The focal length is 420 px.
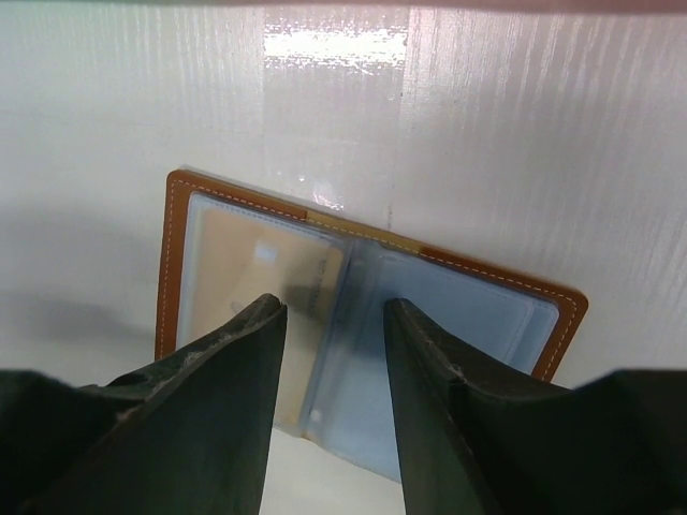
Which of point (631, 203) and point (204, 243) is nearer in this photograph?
point (631, 203)

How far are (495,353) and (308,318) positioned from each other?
0.071 m

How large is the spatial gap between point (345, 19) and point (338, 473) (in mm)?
188

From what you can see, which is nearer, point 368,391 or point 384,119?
point 384,119

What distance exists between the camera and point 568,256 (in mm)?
143

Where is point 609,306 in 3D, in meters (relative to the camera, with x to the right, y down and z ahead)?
(0.094, 0.017, 0.146)

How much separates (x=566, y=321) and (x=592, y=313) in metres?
0.010

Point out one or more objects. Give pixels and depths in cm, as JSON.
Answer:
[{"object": "gold credit card", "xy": [252, 274], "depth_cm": 16.4}]

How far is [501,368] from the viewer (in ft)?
0.276

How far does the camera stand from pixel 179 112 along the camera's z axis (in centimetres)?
15.4

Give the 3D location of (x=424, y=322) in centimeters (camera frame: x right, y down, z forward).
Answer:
(2.2, 1.8, 11.4)

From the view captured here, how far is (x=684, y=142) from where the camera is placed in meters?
0.126

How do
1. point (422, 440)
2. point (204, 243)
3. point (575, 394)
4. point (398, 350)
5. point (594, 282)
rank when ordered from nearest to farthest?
point (575, 394) < point (422, 440) < point (398, 350) < point (594, 282) < point (204, 243)

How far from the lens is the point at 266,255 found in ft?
0.525

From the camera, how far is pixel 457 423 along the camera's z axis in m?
0.063

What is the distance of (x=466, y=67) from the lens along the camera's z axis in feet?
0.430

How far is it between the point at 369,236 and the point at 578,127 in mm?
75

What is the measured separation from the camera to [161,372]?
0.257 ft
